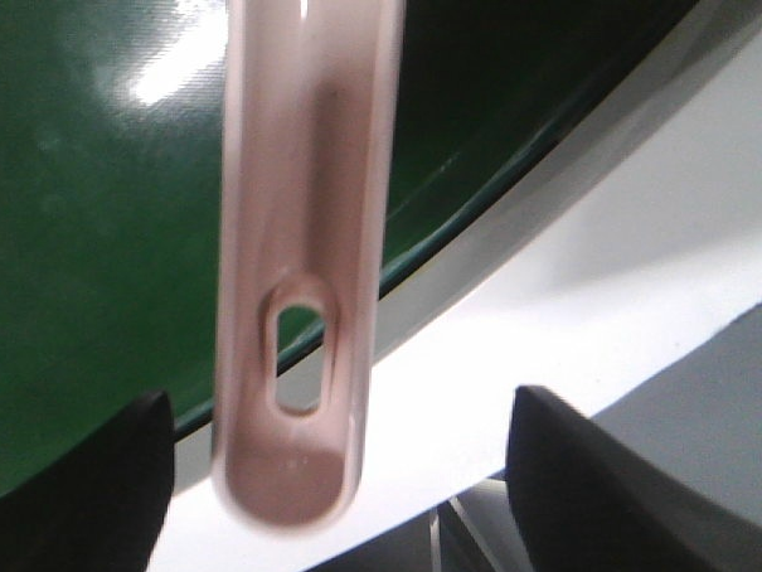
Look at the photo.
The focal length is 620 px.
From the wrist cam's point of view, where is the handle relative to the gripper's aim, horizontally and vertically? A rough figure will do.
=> Left 0 inches and up 3 inches
